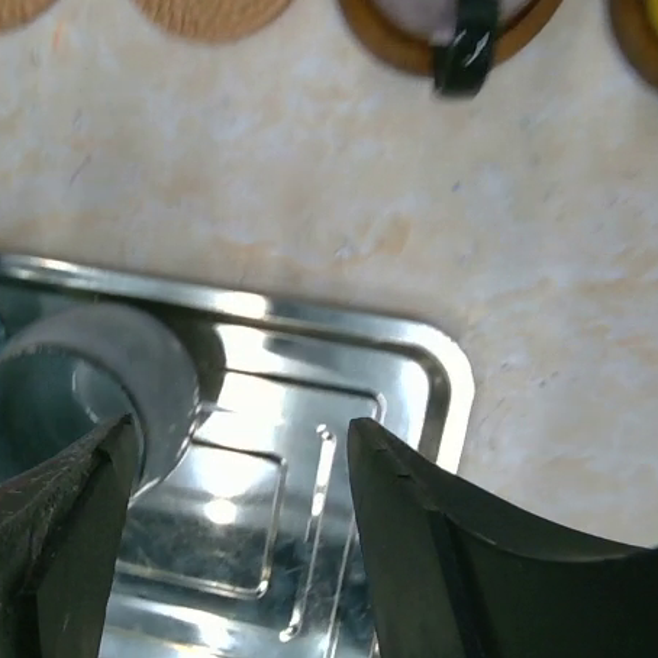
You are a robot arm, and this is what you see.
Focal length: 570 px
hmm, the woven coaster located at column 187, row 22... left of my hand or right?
It's left for the woven coaster located at column 187, row 22.
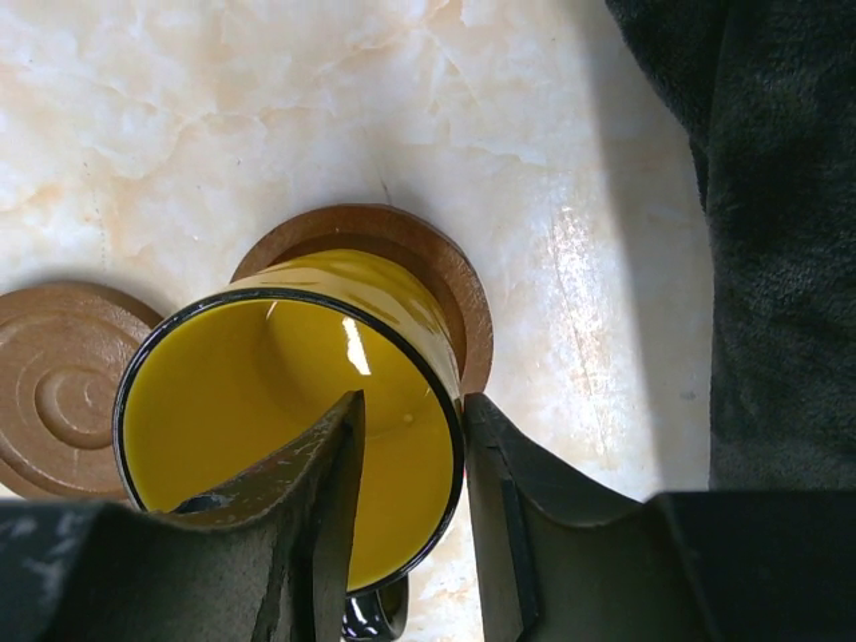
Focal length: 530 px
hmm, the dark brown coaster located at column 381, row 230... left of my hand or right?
It's left for the dark brown coaster located at column 381, row 230.
